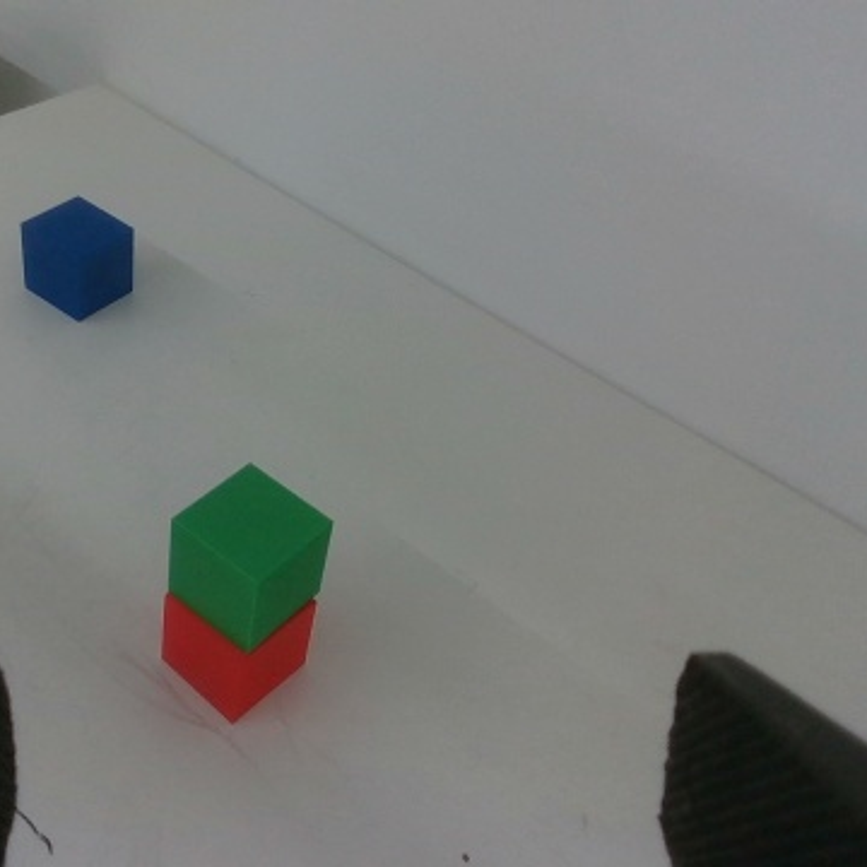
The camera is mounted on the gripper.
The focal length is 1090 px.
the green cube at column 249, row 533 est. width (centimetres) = 7
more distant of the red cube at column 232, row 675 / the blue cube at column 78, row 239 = blue cube
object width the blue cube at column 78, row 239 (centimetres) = 7
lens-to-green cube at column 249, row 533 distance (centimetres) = 46
